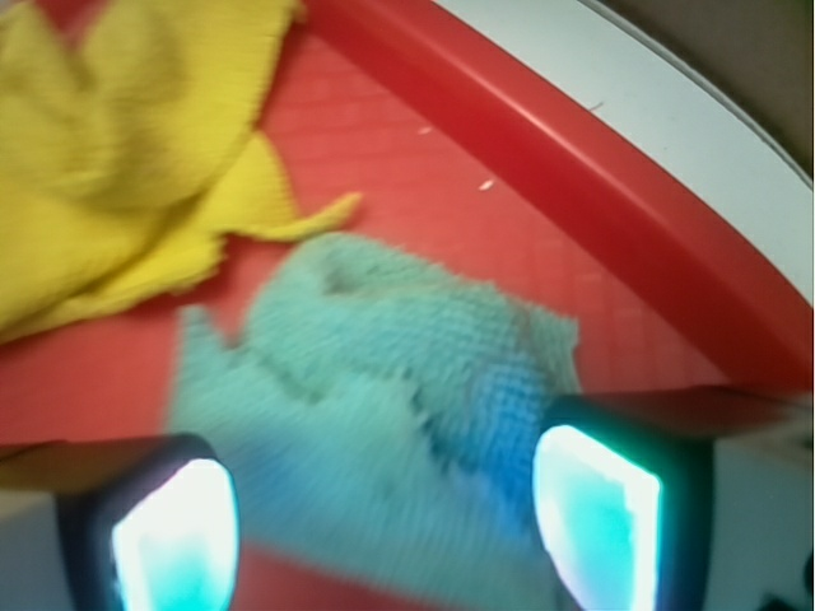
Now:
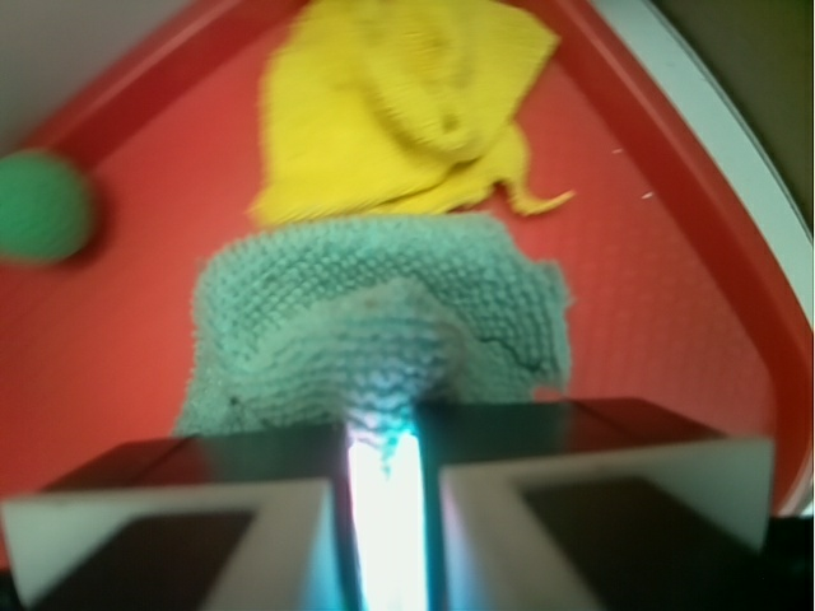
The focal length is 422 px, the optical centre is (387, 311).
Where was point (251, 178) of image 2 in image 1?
out of view
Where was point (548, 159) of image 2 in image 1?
[318, 167]
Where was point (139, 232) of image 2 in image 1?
out of view
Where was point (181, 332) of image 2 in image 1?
out of view
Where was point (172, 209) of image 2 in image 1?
out of view
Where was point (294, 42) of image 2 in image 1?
out of view
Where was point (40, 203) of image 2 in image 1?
out of view
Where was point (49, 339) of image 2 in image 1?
out of view
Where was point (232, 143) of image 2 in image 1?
out of view
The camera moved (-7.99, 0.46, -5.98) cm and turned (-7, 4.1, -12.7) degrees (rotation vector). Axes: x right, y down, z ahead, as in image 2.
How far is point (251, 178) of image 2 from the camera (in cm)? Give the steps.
Same point in image 1: out of view, so can't triangulate
Depth by eye ≈ 16.1 cm
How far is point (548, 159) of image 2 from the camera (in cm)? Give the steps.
Same point in image 1: (318, 167)
Lens distortion: small
Corrected for the turn = (318, 167) rotated by (7, -4.1, 12.7) degrees = (324, 89)
Shift in x = 324 - 548 = -224 px
Pixels from centre = 324 - 387 = -63 px
Depth = (focal length * move right - pixels from centre * move ahead) / shift = (422 * (-7.99) - (-63) * (-5.98)) / (-224) = (-3371.78 - 376.74) / (-224) = -3748.52 / (-224) = 16.7 cm
